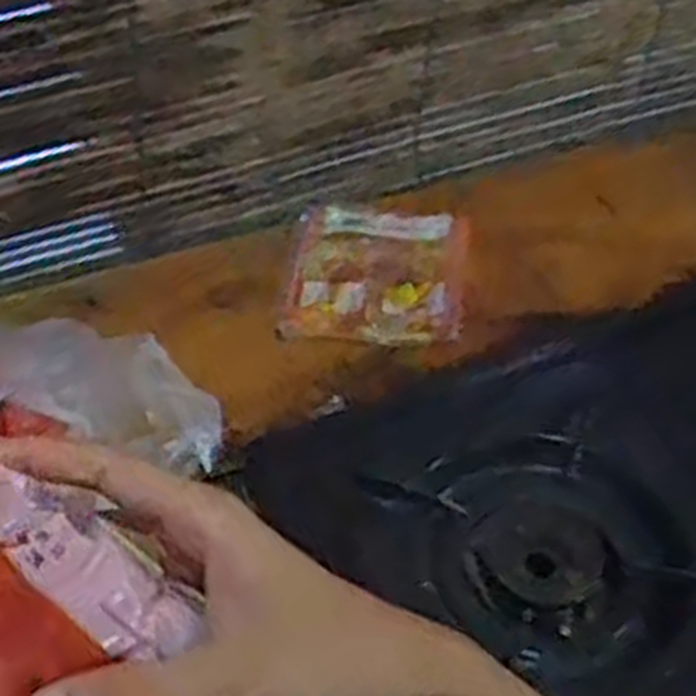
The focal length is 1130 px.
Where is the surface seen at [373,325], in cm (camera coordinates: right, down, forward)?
(1.9, -1.7, 83.9)

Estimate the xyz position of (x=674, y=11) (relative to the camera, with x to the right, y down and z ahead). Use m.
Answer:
(0.307, -0.315, 1.036)

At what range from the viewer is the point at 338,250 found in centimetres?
89.7

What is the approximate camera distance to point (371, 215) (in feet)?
3.02

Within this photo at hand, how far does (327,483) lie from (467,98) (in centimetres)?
45.2

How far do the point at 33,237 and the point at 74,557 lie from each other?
1.855 feet

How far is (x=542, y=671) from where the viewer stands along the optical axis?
0.66 metres

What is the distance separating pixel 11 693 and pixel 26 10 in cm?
53.2

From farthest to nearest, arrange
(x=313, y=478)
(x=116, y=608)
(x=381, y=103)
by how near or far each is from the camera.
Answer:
(x=381, y=103), (x=313, y=478), (x=116, y=608)

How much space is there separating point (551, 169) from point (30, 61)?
434 millimetres

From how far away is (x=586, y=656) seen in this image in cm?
65.9

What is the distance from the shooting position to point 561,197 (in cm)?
95.7

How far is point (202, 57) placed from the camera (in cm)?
84.0

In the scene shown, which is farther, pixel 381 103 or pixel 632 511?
pixel 381 103

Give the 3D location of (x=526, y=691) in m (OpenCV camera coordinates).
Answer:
(0.062, 0.118, 0.397)

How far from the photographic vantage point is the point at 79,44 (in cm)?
78.3

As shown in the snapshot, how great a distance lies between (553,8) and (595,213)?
194 mm

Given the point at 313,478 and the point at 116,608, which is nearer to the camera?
the point at 116,608

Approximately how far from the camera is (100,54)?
31.35 inches

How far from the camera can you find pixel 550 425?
0.76 metres

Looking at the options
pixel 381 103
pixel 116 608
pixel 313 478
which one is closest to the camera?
pixel 116 608
